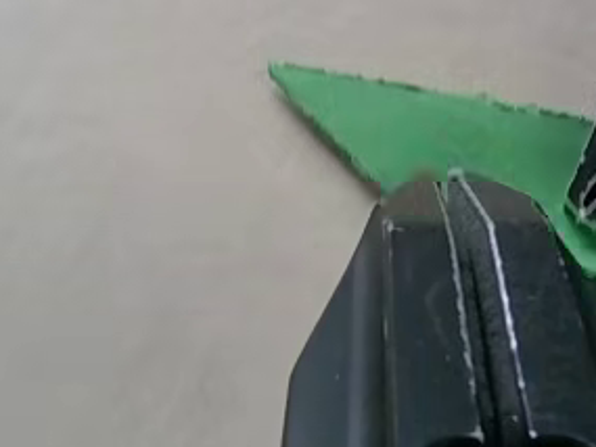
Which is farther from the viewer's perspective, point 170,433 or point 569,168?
point 569,168

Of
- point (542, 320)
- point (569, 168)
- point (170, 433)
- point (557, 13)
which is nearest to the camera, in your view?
point (542, 320)

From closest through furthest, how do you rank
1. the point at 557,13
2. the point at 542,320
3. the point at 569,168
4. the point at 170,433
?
the point at 542,320 → the point at 170,433 → the point at 569,168 → the point at 557,13

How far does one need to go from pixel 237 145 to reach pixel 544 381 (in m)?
0.101

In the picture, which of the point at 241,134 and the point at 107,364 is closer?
the point at 107,364

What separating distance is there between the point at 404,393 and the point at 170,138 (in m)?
0.101

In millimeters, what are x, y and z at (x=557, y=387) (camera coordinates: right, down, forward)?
(19, 12, 60)

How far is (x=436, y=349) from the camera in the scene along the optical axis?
0.063 metres

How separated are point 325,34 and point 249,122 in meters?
0.027

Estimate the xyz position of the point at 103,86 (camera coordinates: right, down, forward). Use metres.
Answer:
(-0.036, -0.026, 0.155)

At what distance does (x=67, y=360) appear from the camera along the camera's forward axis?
13.3 cm

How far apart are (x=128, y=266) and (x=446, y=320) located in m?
0.086

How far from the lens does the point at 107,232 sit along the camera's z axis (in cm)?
14.3

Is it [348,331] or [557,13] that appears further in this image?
[557,13]

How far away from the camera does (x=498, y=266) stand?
0.226 ft

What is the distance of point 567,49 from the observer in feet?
0.563

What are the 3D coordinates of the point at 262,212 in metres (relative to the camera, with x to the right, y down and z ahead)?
(-0.006, -0.002, 0.149)

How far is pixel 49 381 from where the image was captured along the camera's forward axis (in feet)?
0.431

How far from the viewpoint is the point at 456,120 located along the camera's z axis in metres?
0.159

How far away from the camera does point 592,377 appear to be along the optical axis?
2.41 inches

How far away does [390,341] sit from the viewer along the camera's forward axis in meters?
0.064

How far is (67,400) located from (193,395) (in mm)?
19

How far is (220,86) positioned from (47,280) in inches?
1.90
